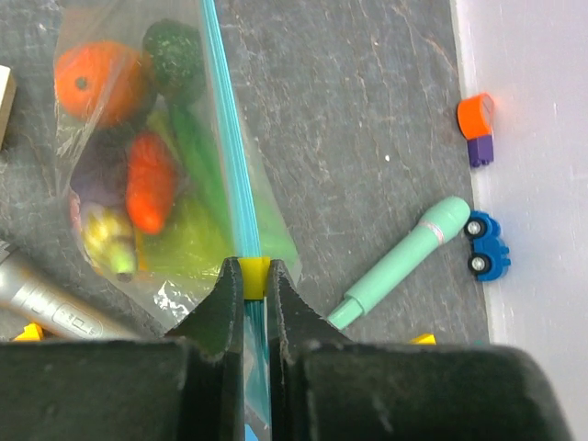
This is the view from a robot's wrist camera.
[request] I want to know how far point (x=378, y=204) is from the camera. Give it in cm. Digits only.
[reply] 49.6
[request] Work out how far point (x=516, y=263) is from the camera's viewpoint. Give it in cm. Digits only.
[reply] 55.7
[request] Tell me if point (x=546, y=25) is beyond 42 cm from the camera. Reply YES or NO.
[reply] YES
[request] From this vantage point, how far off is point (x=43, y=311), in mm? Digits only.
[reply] 283
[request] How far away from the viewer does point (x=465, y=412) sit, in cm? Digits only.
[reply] 3.2
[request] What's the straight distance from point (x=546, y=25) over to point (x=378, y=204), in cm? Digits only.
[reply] 32.2
